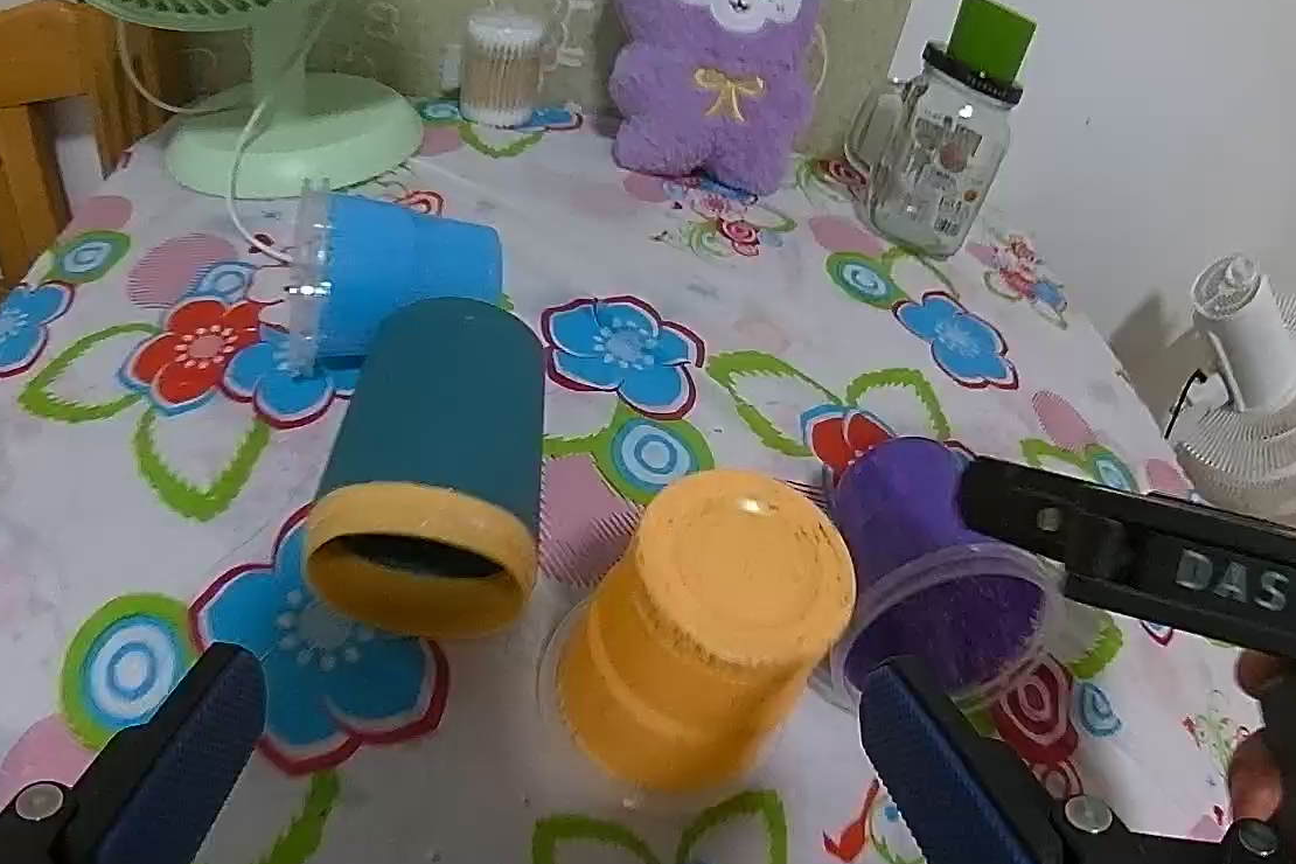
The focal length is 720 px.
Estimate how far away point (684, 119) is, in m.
0.416
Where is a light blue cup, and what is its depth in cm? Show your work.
Pixel: (395, 273)
Opposite edges: (294, 279), (501, 287)
Size in the image = √((501 − 294)² + (287 − 279)²) = 207 px
True size ≈ 7.8 cm
Distance from the camera = focal length × true size ÷ size in the image = 720 × 7.8 ÷ 207 = 27.1 cm
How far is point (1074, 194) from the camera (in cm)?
54.6
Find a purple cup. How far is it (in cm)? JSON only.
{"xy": [938, 565], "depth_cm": 17.1}
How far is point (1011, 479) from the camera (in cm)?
14.0
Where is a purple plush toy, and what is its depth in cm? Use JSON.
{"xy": [722, 34], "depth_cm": 38.3}
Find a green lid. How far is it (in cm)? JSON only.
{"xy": [991, 39], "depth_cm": 33.3}
